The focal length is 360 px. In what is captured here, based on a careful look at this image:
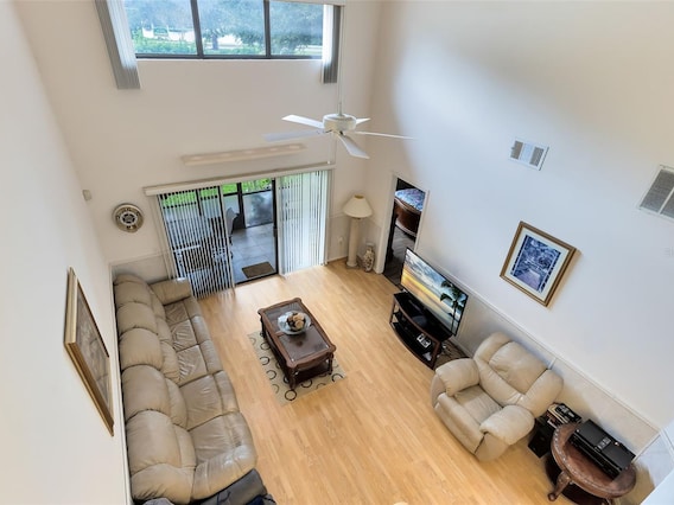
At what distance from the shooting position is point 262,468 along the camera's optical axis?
3.88 metres

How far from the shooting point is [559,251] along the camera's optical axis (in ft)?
12.5

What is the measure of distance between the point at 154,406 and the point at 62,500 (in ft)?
6.57

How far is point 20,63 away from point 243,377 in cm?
401

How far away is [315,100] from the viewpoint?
534cm

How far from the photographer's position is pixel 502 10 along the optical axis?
378 cm

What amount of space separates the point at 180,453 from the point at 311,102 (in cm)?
470

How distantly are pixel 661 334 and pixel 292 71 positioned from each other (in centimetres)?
509

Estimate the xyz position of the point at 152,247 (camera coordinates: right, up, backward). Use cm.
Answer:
(-276, 8, -527)

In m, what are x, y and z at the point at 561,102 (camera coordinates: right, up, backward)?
(2.14, 1.43, -3.48)

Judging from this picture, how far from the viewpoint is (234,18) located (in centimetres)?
440

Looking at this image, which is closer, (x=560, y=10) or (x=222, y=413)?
(x=560, y=10)

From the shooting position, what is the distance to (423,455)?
4095 millimetres

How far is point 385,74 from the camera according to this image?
5522 millimetres

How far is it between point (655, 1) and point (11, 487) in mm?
4627

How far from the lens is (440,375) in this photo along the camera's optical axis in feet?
14.2

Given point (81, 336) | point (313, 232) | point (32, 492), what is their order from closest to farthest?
point (32, 492) → point (81, 336) → point (313, 232)

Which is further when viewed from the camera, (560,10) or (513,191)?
(513,191)

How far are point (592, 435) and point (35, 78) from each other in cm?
643

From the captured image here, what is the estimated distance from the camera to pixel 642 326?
11.0 ft

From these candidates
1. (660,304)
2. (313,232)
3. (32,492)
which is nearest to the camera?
(32,492)

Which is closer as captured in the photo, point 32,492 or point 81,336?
point 32,492

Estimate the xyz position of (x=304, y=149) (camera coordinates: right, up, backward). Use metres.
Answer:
(-0.52, 1.62, -5.64)
